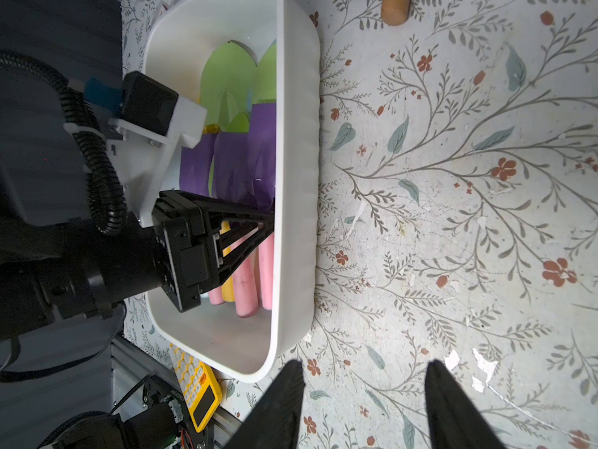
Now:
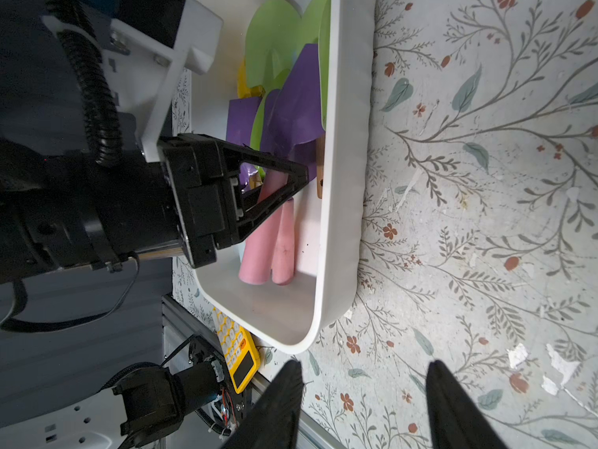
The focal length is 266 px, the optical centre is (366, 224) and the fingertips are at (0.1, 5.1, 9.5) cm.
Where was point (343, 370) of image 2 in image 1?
[305, 393]
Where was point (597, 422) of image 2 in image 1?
[514, 411]
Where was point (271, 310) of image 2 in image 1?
[231, 340]
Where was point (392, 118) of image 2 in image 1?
[339, 157]
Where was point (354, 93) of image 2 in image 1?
[302, 138]
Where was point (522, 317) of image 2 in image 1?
[453, 327]
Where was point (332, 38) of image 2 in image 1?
[278, 99]
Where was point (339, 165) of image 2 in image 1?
[291, 201]
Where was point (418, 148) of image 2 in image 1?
[362, 183]
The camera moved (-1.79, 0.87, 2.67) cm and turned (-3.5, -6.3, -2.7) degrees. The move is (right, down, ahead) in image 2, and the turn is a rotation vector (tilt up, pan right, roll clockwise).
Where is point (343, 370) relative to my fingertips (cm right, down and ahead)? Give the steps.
Same point in image 1: (305, 393)
Lens distortion: small
Without the rotation = (305, 393) rotated by (3.5, 6.3, 2.7) degrees = (330, 366)
Disparity in x = 330 - 343 = -13 px
Pixels from centre = 330 - 366 = -36 px
Depth = (focal length * move right - pixels from centre * move ahead) / disparity = (266 * (-1.79) - (-36) * 2.67) / (-13) = (-476.14 - (-96.12)) / (-13) = -380.02 / (-13) = 29.2 cm
Right of the camera: about -2.5 cm
Down from the camera: about 14.9 cm
From the fingertips = (right, down, depth) - fingertips = (-2.5, 14.9, 29.2) - (0.1, 5.1, 9.5) = (-2.6, 9.8, 19.7) cm
Is that point where the fingertips would close? no
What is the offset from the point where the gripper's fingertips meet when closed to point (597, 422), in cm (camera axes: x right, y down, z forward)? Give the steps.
Same point in image 1: (514, 411)
Lens distortion: small
Without the rotation = (514, 411) rotated by (3.5, 6.3, 2.7) degrees = (538, 407)
Disparity in x = 538 - 597 = -59 px
Pixels from centre = 538 - 366 = 172 px
Depth = (focal length * move right - pixels from centre * move ahead) / disparity = (266 * (-1.79) - 172 * 2.67) / (-59) = (-476.14 - 459.24) / (-59) = -935.38 / (-59) = 15.9 cm
Right of the camera: about 13.9 cm
Down from the camera: about 11.1 cm
From the fingertips = (right, down, depth) - fingertips = (13.9, 11.1, 15.9) - (0.1, 5.1, 9.5) = (13.8, 6.0, 6.4) cm
Is that point where the fingertips would close? no
